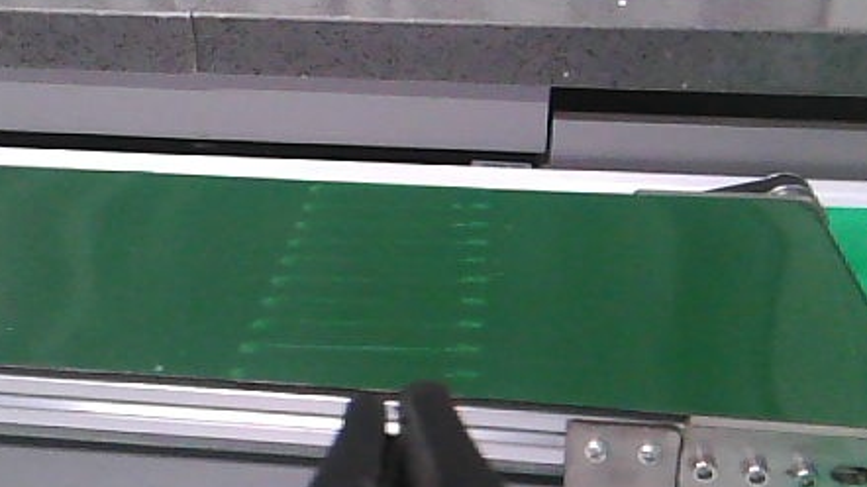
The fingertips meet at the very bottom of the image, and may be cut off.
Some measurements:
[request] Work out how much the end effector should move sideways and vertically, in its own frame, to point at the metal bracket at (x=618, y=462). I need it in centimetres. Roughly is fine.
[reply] It's 7 centimetres to the right and 11 centimetres down.
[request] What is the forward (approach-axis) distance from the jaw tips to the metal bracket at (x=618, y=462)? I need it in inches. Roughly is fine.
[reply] 6 inches.
